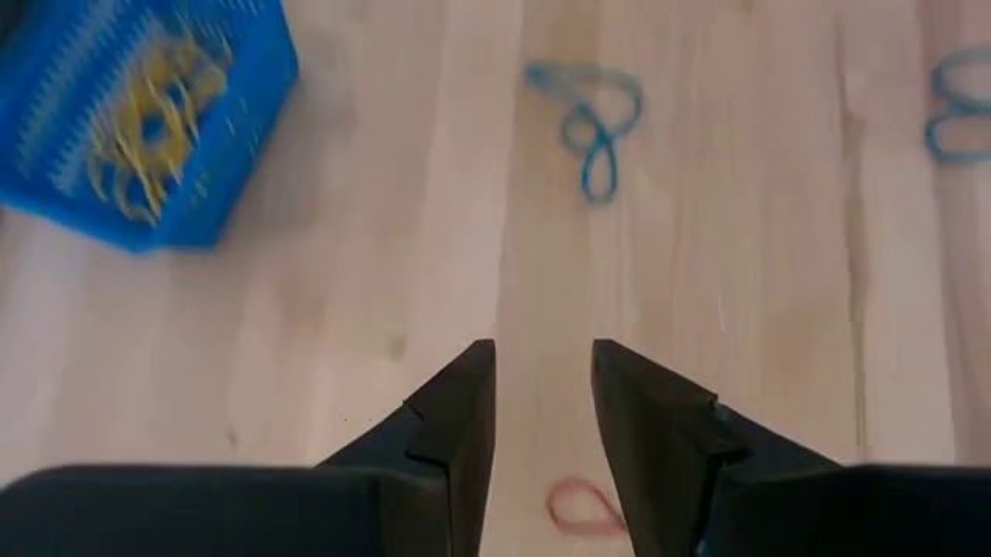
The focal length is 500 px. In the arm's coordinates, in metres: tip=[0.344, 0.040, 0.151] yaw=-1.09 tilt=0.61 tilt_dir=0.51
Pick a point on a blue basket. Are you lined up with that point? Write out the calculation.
Blue basket: pixel (90, 37)
Where the gripper would land if lowered straight down: (528, 398)
Gap right in the image ≈ -0.235 m
Gap up in the image ≈ 0.190 m
Image right, in the arm's axes = (cos(yaw), sin(yaw)) = (cos(-1.09), sin(-1.09)) = (0.462, -0.887)
Image up, in the arm's axes = (-sin(yaw), cos(yaw)) = (0.887, 0.462)
Move = gap right × image right + gap up × image up = -0.235 × (0.462, -0.887) + 0.190 × (0.887, 0.462) = (0.060, 0.296) m
Goal = tip + move = (0.344, 0.040) + (0.060, 0.296) = (0.404, 0.336) m
Length of the move = √(0.060² + 0.296²) = 0.302 m
Lined up (within 0.02 m)? 0.302 ≥ 0.02, so no
